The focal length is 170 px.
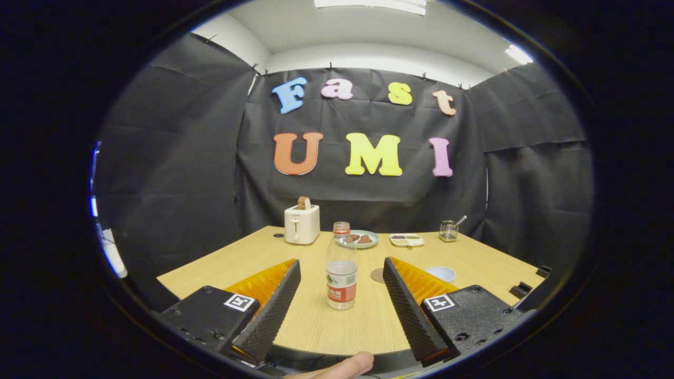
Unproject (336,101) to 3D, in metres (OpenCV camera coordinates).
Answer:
(-0.041, -0.751, 1.023)

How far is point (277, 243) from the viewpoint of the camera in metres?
0.696

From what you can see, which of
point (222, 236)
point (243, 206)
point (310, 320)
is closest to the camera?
point (310, 320)

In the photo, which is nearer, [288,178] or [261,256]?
[261,256]

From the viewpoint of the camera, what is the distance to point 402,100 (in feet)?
3.391

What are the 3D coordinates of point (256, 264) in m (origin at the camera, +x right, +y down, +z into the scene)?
(-0.277, 0.254, 0.470)

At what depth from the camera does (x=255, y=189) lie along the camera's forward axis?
988mm

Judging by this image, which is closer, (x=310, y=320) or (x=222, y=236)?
(x=310, y=320)

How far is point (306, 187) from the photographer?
3.255 ft

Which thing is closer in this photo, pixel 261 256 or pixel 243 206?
pixel 261 256

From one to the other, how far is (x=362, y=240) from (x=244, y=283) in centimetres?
67.4

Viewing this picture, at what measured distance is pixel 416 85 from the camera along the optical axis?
1038mm

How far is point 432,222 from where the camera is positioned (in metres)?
1.006

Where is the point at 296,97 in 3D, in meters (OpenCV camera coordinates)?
(-0.335, -0.827, 1.027)

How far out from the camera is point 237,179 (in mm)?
962

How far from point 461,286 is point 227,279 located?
63.6 cm

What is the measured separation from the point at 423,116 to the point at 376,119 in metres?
0.371

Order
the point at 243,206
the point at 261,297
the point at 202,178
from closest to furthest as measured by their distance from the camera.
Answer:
the point at 261,297, the point at 202,178, the point at 243,206

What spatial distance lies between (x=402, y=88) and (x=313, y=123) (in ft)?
2.582

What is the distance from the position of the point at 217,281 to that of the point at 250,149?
3.050ft

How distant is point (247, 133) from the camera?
0.954 meters

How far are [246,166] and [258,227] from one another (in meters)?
0.452

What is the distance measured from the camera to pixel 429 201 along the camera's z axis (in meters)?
1.008
